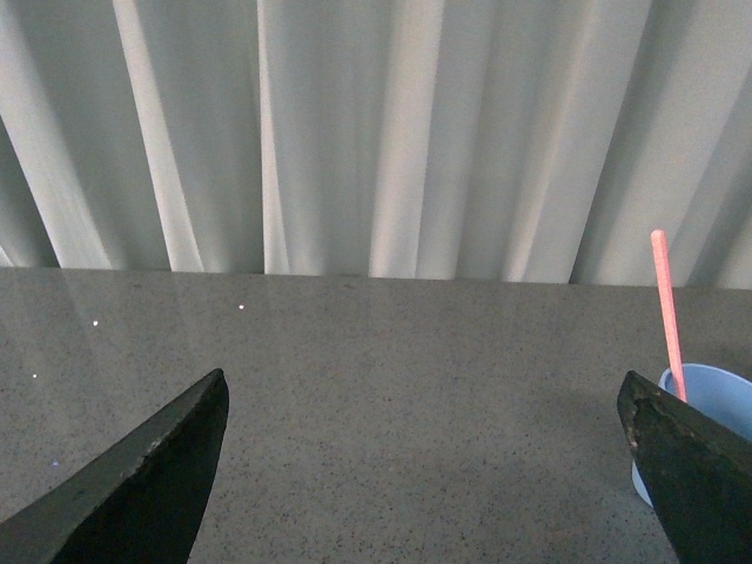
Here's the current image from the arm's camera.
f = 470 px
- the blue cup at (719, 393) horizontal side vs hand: Right.
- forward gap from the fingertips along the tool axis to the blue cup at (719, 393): 18.9cm.
